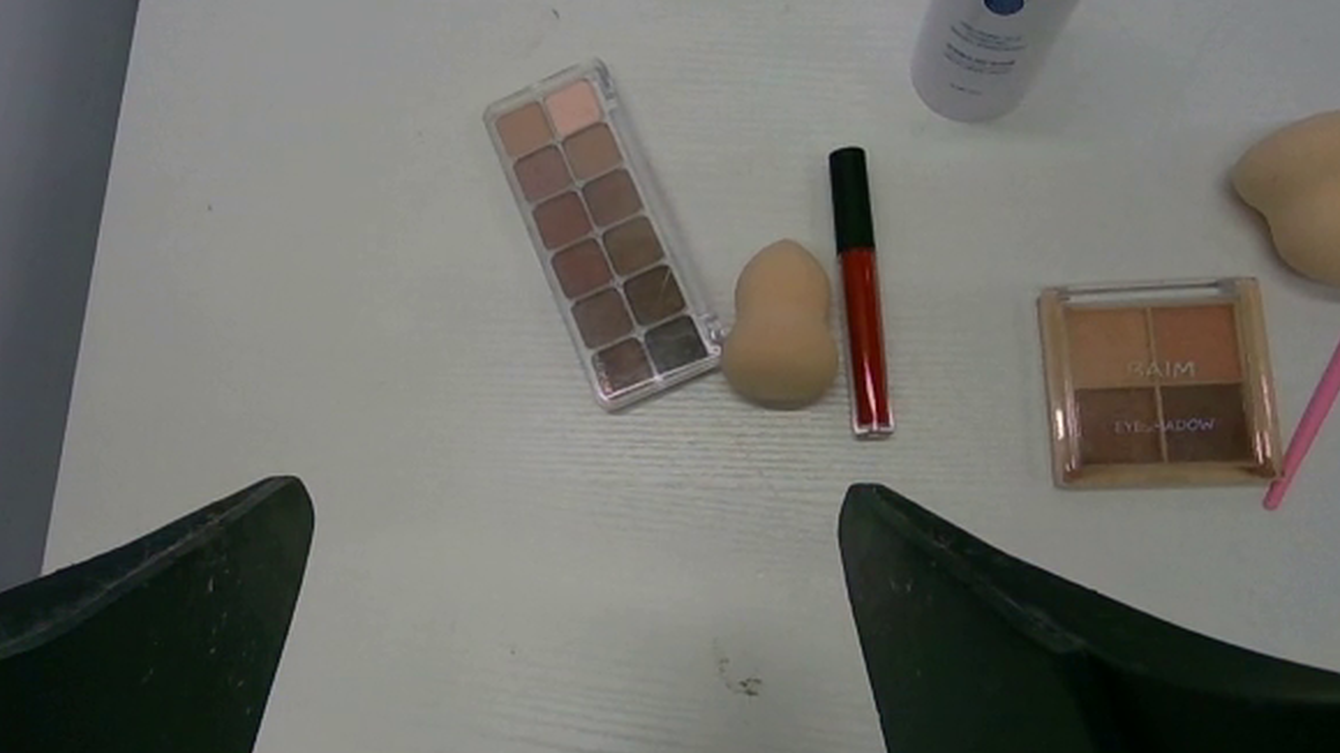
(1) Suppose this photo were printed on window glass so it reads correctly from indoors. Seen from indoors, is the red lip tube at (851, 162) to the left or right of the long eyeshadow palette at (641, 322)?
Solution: right
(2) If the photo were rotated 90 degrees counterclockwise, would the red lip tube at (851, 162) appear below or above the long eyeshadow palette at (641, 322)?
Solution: above
